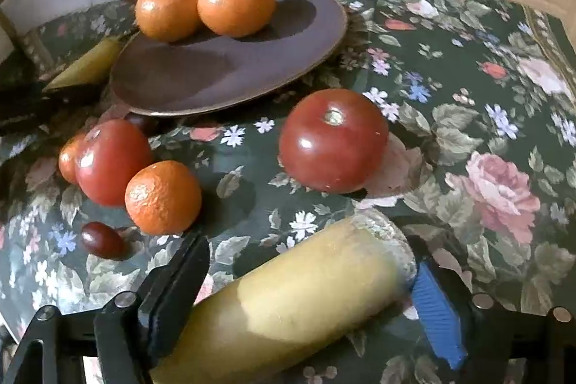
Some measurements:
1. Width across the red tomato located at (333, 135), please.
4.3 centimetres
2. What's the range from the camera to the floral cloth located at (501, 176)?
13.9 centimetres
